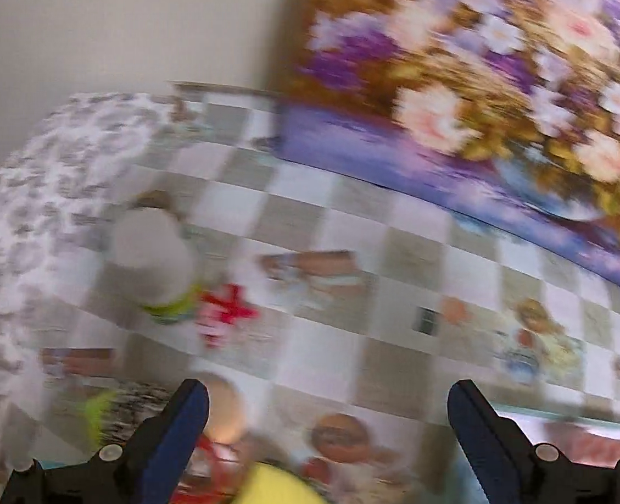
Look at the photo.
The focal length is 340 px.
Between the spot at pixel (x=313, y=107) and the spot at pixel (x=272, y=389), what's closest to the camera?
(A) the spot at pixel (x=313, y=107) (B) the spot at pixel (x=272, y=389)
(B) the spot at pixel (x=272, y=389)
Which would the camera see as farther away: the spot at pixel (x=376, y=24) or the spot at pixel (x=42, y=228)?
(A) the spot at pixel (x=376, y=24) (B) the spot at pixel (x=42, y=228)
(B) the spot at pixel (x=42, y=228)
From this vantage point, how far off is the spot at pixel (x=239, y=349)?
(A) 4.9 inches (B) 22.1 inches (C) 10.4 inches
(C) 10.4 inches
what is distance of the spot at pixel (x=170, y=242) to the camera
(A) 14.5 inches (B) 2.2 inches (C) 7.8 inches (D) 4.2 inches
(C) 7.8 inches
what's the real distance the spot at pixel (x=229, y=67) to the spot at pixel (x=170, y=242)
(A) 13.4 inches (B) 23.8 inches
(A) 13.4 inches
